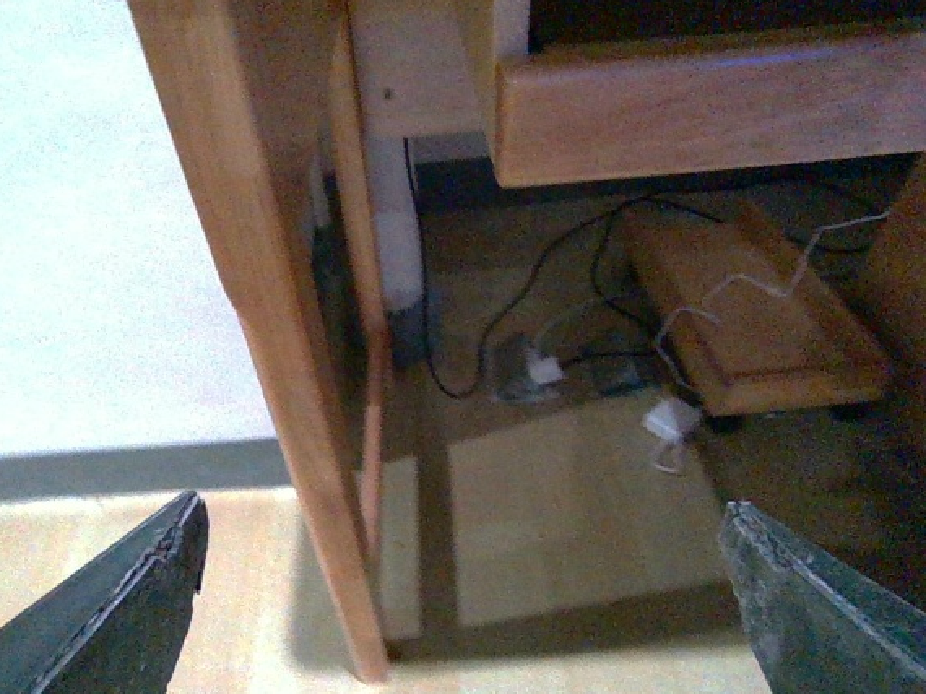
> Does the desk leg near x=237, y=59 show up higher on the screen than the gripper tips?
yes
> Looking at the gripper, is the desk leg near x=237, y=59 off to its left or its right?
left
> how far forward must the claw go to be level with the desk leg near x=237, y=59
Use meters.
about 0.19 meters
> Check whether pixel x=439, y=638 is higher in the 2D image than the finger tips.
no
